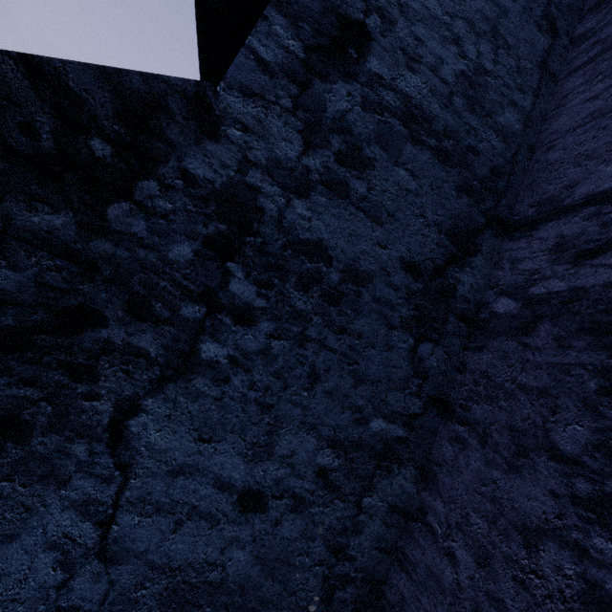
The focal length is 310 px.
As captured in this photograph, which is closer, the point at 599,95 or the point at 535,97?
the point at 599,95

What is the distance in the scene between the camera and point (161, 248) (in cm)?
176

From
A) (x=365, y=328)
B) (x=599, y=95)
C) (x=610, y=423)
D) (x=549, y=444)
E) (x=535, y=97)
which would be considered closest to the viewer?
(x=610, y=423)

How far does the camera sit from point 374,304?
2154mm

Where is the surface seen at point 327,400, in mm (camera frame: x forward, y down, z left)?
(2014, 620, -142)

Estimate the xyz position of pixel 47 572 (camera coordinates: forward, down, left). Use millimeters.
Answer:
(1539, 1339, 1301)

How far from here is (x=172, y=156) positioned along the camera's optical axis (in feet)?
5.81

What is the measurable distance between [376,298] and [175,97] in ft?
5.59

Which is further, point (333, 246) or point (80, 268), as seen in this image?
point (333, 246)

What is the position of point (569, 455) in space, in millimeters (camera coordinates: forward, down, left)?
(1478, 723, -1272)

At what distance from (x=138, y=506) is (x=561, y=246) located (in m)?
3.02

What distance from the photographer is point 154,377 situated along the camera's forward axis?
1.72 meters

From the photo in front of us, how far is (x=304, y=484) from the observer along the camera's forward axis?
1.94 metres

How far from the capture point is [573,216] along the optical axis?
80.7 inches

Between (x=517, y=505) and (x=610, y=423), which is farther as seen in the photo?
(x=517, y=505)

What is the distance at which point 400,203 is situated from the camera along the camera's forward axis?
2.26 m

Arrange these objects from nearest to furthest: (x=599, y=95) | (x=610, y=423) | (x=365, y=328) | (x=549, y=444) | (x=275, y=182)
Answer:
(x=610, y=423) < (x=549, y=444) < (x=275, y=182) < (x=365, y=328) < (x=599, y=95)

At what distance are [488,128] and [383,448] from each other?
2.68 meters

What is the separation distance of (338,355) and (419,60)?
92.3 inches

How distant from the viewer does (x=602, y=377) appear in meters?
1.50

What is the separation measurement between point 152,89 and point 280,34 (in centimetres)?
103

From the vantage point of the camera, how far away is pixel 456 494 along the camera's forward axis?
1891 millimetres

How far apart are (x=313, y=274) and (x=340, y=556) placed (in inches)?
71.9
